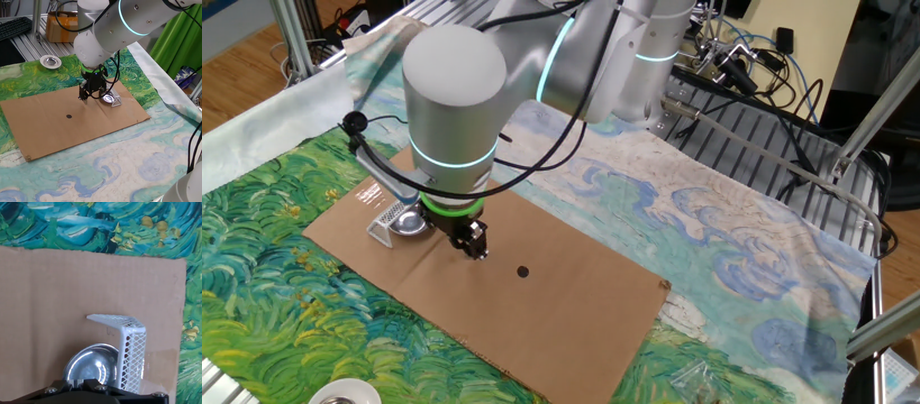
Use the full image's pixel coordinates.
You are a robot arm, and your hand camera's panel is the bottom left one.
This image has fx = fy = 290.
- Let me know the depth of the plate near (91, 364).
- around 10.7 in
- How far away does the point at (154, 230) sit from the point where this was shot?
- around 12.7 in
- Does the camera see the point at (191, 397) at a greater distance than the point at (35, 281)? Return a boolean.
- true
- Need depth of the point at (174, 319) from the camera.
- around 13.8 in
- Which would the camera see as farther away: the point at (129, 237) or the point at (131, 399)?
- the point at (129, 237)
